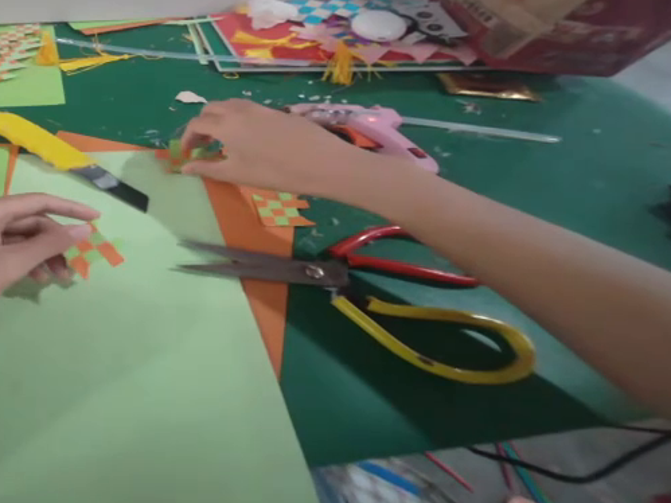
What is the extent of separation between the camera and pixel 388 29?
516mm

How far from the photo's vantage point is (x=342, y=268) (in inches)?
13.16

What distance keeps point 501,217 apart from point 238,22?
419 millimetres

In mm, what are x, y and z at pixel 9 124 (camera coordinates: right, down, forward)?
(-240, -126, 278)

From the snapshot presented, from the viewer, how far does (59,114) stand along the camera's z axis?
0.33 metres

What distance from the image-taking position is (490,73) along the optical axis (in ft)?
1.93

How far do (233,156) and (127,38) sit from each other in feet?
1.04

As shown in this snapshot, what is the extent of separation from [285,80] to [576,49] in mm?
269

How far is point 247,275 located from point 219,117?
0.14m

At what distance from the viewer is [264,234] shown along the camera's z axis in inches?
13.14

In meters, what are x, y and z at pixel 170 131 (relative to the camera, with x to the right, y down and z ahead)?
(-0.122, -0.131, 0.361)

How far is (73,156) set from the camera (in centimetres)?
29.4

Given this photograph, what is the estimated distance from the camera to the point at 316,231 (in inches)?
13.90

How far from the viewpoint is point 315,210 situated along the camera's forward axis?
364mm

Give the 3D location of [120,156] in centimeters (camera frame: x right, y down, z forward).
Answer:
(-15.1, -9.2, 31.8)

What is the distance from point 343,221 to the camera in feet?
1.21
